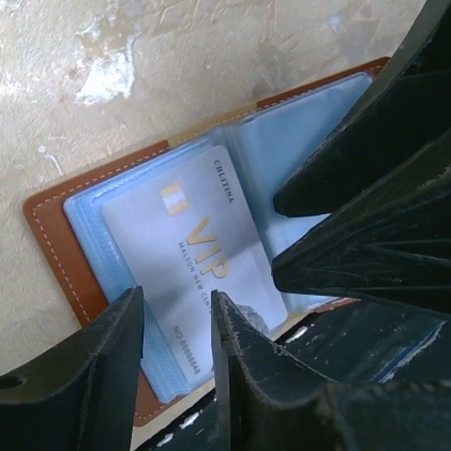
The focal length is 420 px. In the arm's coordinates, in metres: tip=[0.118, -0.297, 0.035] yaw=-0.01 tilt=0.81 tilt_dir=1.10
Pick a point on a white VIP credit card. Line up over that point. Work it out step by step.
White VIP credit card: pixel (183, 229)
Spot straight below the gripper: (161, 289)
Offset right in the image ≈ 0.009 m
Offset up in the image ≈ 0.023 m
Image right, in the arm's axes = (cos(yaw), sin(yaw)) = (cos(-0.01), sin(-0.01)) = (1.000, -0.010)
Image up, in the arm's axes = (-sin(yaw), cos(yaw)) = (0.010, 1.000)
Move = offset right × image right + offset up × image up = 0.009 × (1.000, -0.010) + 0.023 × (0.010, 1.000) = (0.009, 0.023) m
New position = tip + move = (0.118, -0.297) + (0.009, 0.023) = (0.127, -0.274) m
Distance to move = √(0.009² + 0.023²) = 0.025 m
Lined up to begin with (within 0.02 m)? 0.025 ≥ 0.02, so no
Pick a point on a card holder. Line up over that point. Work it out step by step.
Card holder: pixel (259, 119)
Spot straight below the gripper: (161, 289)
Offset right in the image ≈ 0.038 m
Offset up in the image ≈ 0.065 m
Image right, in the arm's axes = (cos(yaw), sin(yaw)) = (cos(-0.01), sin(-0.01)) = (1.000, -0.010)
Image up, in the arm's axes = (-sin(yaw), cos(yaw)) = (0.010, 1.000)
Move = offset right × image right + offset up × image up = 0.038 × (1.000, -0.010) + 0.065 × (0.010, 1.000) = (0.039, 0.065) m
New position = tip + move = (0.118, -0.297) + (0.039, 0.065) = (0.157, -0.232) m
Distance to move = √(0.039² + 0.065²) = 0.076 m
Lined up to begin with (within 0.02 m)? 0.076 ≥ 0.02, so no
